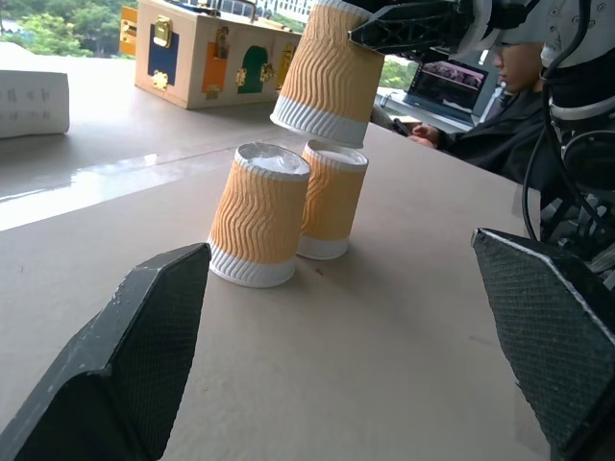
The image puts the spot at pixel (x=171, y=146) at a depth of 448 mm.
Of the two, the spot at pixel (x=563, y=310) and the spot at pixel (x=40, y=169), the farther is the spot at pixel (x=40, y=169).
In camera coordinates, the spot at pixel (x=516, y=357) has a depth of 77 mm.
The spot at pixel (x=48, y=252) lies at roughly 243 mm from the camera.
The spot at pixel (x=292, y=230) lies at roughly 275 mm from the camera.
Along the camera's viewing axis, the spot at pixel (x=177, y=365) is 75 mm out.
From the spot at pixel (x=171, y=146) to the spot at pixel (x=40, y=169) it is 148 mm.
Straight-line distance, the spot at pixel (x=292, y=230) to the spot at pixel (x=48, y=252): 161 mm.
